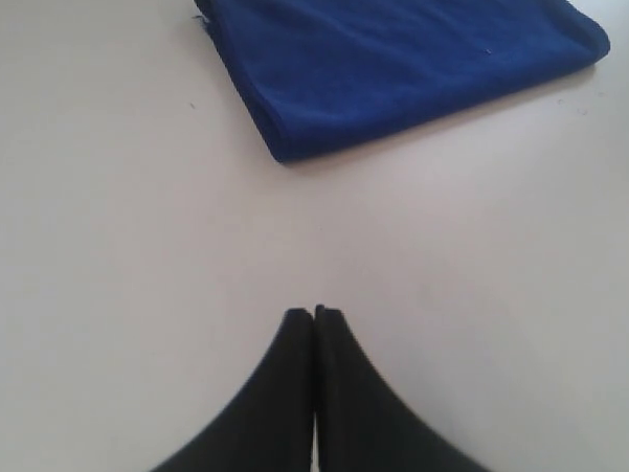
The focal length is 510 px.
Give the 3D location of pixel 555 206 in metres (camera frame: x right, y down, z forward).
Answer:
(0.160, -0.020, 0.348)

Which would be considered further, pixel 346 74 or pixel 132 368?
pixel 346 74

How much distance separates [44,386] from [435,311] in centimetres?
20.4

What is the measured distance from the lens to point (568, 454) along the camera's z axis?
26.2cm

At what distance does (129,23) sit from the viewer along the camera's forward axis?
395 millimetres

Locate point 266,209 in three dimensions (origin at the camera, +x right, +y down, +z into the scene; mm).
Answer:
(-30, -16, 318)

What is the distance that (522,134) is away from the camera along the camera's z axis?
1.252 feet

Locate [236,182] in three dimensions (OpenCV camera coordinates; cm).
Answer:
(-5.0, -3.4, 32.7)

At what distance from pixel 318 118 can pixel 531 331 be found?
7.19 inches

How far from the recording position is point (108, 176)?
0.32 meters

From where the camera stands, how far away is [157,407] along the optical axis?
9.85 inches

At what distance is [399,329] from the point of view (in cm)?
28.7

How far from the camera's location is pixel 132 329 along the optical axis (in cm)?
26.8

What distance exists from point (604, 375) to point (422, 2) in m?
0.31

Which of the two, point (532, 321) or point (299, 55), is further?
point (299, 55)

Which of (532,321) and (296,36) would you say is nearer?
(532,321)

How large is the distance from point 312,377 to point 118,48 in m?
0.36

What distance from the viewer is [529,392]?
0.28m

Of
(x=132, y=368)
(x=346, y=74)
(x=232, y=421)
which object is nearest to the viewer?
(x=232, y=421)

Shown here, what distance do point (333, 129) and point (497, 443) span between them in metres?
0.20

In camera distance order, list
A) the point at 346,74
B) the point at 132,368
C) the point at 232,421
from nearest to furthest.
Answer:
the point at 232,421
the point at 132,368
the point at 346,74

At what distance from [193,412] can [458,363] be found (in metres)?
0.14

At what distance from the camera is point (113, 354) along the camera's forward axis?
26.1cm
